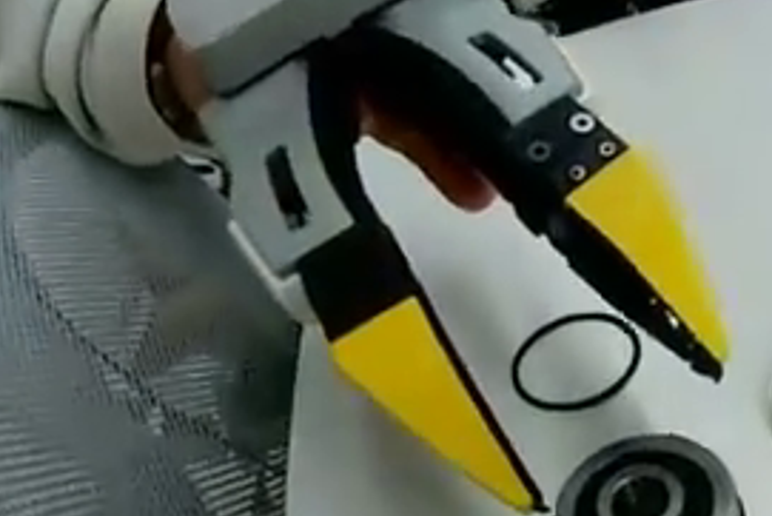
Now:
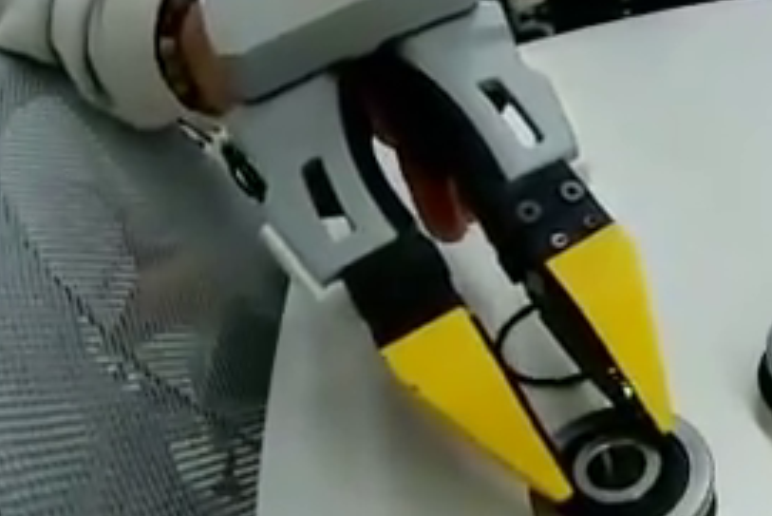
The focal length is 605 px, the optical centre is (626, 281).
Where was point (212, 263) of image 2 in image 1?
[228, 292]
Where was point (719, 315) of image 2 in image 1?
[735, 328]
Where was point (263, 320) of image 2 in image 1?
[281, 350]
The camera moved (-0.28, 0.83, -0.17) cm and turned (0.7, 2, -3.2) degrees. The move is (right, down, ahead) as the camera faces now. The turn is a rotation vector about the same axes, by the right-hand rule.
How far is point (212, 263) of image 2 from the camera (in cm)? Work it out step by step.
Same point in image 1: (228, 292)
Lens distortion: too large to triangulate
Estimated depth ≈ 23.2 cm
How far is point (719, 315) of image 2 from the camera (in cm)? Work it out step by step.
Same point in image 1: (735, 328)
Lens distortion: small
Without the rotation = (735, 328) rotated by (-0.7, -2, 3.2) degrees = (710, 341)
Shift in y = 341 − 315 = 26 px
Pixels from centre = 341 − 281 = 60 px
Depth = (focal length × move down − pixels from centre × move ahead) / shift = (605 × 0.83 − 60 × (-0.17)) / 26 = (502.15 − (-10.2)) / 26 = 512.35 / 26 = 19.7 cm
